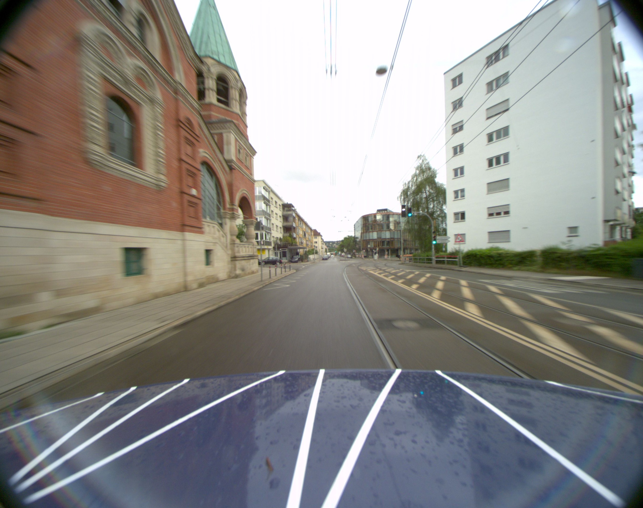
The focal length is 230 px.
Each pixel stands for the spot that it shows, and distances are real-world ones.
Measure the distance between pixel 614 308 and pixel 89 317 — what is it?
1461 centimetres

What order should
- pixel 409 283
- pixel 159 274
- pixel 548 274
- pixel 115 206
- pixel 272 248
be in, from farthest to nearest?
pixel 272 248, pixel 548 274, pixel 409 283, pixel 159 274, pixel 115 206

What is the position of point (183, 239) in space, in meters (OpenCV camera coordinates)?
(-6.13, -0.73, 9.93)

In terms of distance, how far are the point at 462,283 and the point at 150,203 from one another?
14560mm

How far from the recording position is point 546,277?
1249 centimetres

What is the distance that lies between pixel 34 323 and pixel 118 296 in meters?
2.09

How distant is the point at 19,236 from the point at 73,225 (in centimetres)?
120

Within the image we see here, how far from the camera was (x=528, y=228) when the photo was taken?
896 inches

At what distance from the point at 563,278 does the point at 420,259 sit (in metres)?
20.7

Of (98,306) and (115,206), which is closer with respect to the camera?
(98,306)

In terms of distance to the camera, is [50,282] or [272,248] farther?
[272,248]

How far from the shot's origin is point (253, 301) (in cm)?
893

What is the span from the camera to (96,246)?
251 inches

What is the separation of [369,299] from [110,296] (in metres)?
8.22

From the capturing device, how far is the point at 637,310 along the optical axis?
20.4 feet

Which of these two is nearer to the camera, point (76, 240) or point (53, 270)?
point (53, 270)

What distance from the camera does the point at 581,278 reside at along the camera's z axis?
37.0 feet

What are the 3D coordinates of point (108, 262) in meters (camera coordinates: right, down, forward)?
(-6.38, 0.17, 6.73)

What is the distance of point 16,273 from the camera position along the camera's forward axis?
467 cm

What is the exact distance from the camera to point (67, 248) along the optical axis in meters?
5.68

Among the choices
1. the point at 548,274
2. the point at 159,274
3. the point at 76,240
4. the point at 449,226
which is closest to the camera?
the point at 76,240

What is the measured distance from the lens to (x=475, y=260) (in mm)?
19901

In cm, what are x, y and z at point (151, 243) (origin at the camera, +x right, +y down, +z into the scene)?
(-631, -46, 832)
